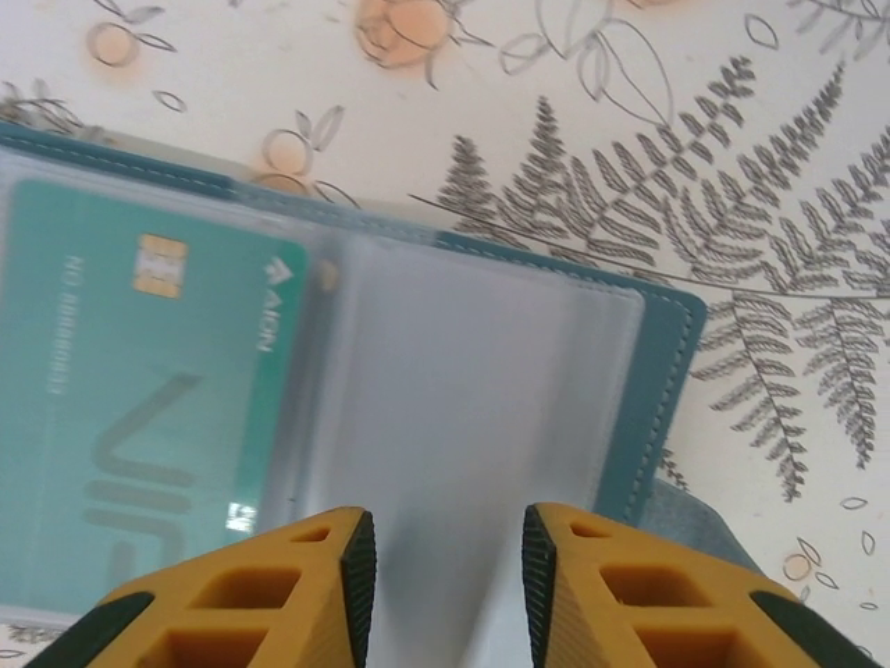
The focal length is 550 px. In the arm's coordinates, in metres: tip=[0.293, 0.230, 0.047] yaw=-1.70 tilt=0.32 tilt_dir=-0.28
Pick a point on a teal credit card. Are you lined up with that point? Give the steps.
Teal credit card: pixel (149, 319)
Where the gripper would land: (443, 471)
Gap right in the picture ≈ -0.058 m
Gap up in the picture ≈ 0.035 m
Picture right, in the arm's axes = (cos(yaw), sin(yaw)) = (cos(-1.70), sin(-1.70)) = (-0.129, -0.992)
Picture up, in the arm's axes = (-sin(yaw), cos(yaw)) = (0.992, -0.129)
Move = gap right × picture right + gap up × picture up = -0.058 × (-0.129, -0.992) + 0.035 × (0.992, -0.129) = (0.042, 0.053) m
New position = tip + move = (0.293, 0.230) + (0.042, 0.053) = (0.335, 0.283) m
Length of the move = √(0.042² + 0.053²) = 0.068 m
Lined up (within 0.02 m)? 0.068 ≥ 0.02, so no
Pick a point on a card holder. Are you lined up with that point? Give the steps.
Card holder: pixel (442, 382)
Where the gripper would land: (443, 471)
Gap right in the picture ≈ -0.001 m
Gap up in the picture ≈ 0.020 m
Picture right, in the arm's axes = (cos(yaw), sin(yaw)) = (cos(-1.70), sin(-1.70)) = (-0.129, -0.992)
Picture up, in the arm's axes = (-sin(yaw), cos(yaw)) = (0.992, -0.129)
Move = gap right × picture right + gap up × picture up = -0.001 × (-0.129, -0.992) + 0.020 × (0.992, -0.129) = (0.020, -0.002) m
New position = tip + move = (0.293, 0.230) + (0.020, -0.002) = (0.313, 0.228) m
Length of the move = √(0.020² + (-0.002)²) = 0.02010 m
Lined up (within 0.02 m)? 0.02010 ≥ 0.02, so no
